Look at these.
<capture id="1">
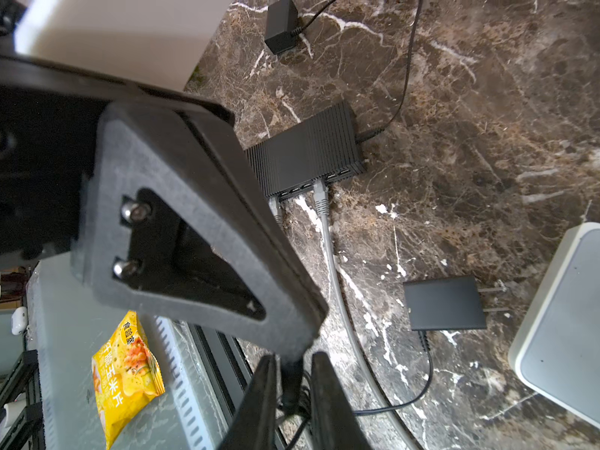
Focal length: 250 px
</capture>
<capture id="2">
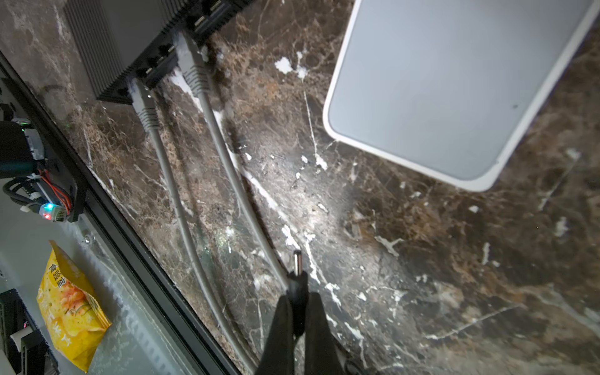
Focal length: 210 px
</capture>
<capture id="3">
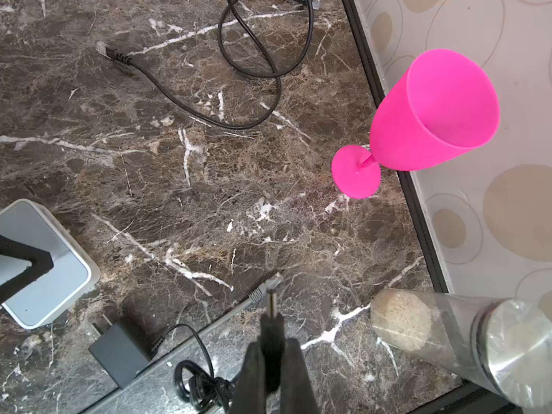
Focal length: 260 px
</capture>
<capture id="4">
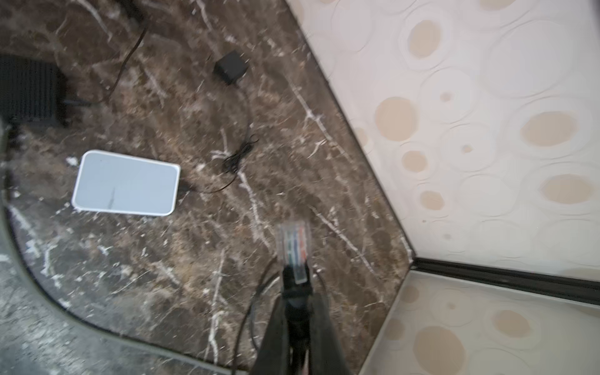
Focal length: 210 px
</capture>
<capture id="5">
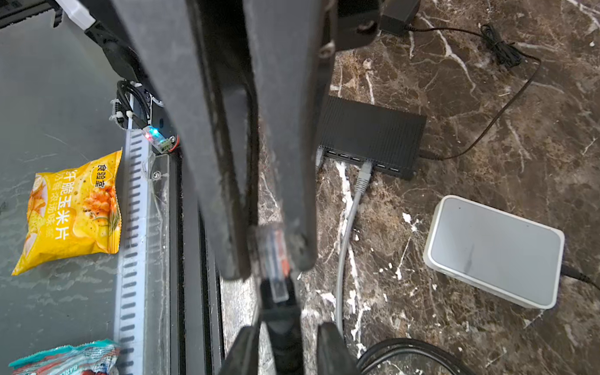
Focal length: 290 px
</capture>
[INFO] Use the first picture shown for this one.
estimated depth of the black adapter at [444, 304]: 18.7cm
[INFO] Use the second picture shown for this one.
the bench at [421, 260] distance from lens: 11.0cm
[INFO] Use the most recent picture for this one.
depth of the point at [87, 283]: 35.3cm
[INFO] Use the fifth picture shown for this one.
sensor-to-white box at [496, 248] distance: 28.1cm
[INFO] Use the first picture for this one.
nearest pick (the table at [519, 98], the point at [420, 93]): the table at [519, 98]
